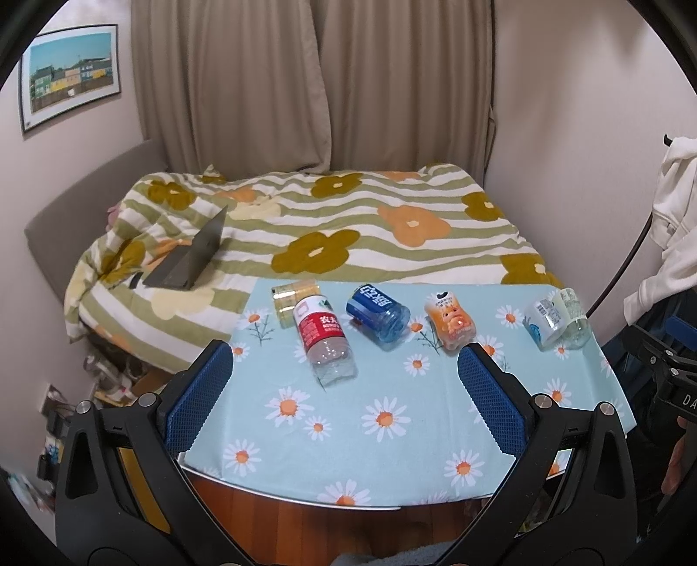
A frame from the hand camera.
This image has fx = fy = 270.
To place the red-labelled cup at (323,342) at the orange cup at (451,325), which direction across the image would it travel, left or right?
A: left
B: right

B

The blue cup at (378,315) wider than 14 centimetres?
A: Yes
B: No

B

